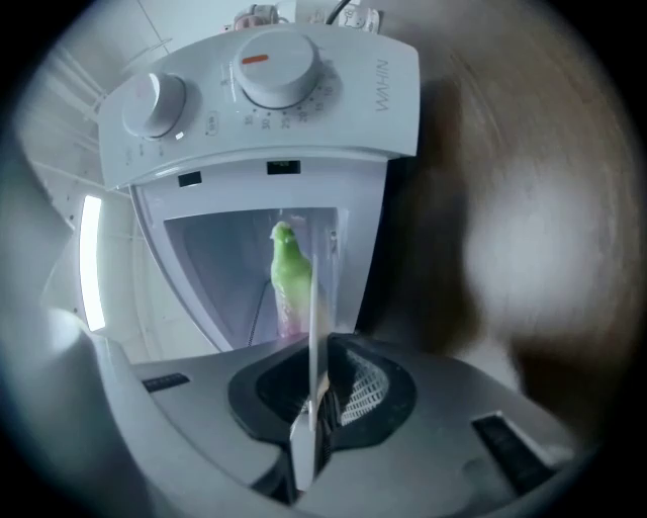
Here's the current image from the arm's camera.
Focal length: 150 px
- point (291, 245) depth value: 10.3 cm
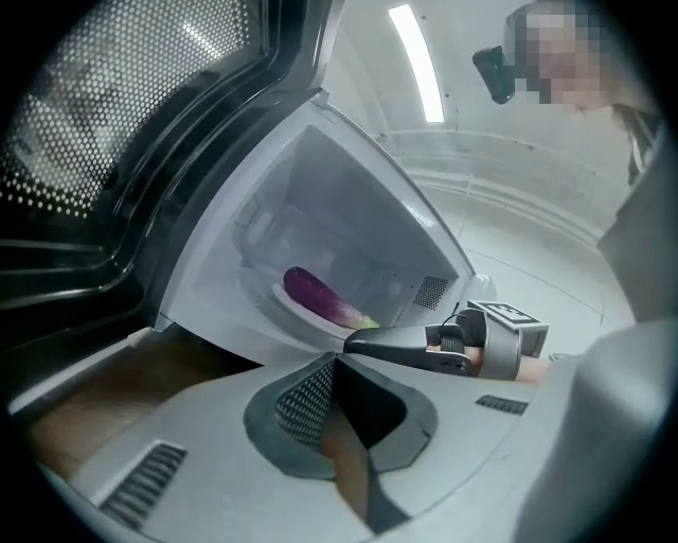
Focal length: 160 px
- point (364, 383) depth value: 7.1 cm
